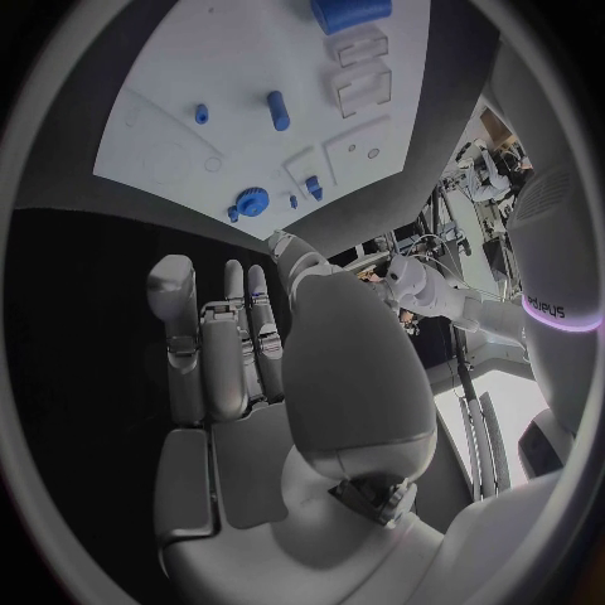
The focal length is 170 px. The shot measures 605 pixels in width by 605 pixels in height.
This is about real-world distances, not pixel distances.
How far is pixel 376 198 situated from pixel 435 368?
9.923 ft

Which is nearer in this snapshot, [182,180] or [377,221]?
[182,180]

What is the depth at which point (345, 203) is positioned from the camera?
406 mm

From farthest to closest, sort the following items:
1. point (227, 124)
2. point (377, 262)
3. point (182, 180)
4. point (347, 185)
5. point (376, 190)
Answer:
point (377, 262), point (376, 190), point (347, 185), point (182, 180), point (227, 124)

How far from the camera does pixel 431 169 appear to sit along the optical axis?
0.31m

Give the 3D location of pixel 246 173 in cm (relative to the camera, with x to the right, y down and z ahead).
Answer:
(-8.0, -15.6, 22.1)

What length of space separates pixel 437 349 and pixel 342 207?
294.3 cm

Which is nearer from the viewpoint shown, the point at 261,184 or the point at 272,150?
the point at 272,150

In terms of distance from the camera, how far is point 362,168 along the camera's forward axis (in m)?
0.28

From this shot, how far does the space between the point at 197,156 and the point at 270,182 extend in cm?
12.6

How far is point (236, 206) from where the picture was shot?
0.905ft

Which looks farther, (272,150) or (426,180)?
(426,180)

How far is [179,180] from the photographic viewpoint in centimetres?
17.8

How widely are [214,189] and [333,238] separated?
471 mm

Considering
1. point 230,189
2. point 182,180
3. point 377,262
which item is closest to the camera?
point 182,180

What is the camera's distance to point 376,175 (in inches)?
12.13

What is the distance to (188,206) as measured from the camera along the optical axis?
0.748ft

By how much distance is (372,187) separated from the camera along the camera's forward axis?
1.181ft

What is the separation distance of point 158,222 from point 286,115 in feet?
0.85

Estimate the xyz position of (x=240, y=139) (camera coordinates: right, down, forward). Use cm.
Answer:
(-7.4, -16.2, 16.6)

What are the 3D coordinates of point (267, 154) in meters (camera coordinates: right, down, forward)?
(-0.045, -0.168, 0.203)

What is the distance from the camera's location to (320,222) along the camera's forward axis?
469mm

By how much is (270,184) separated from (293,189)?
0.159ft
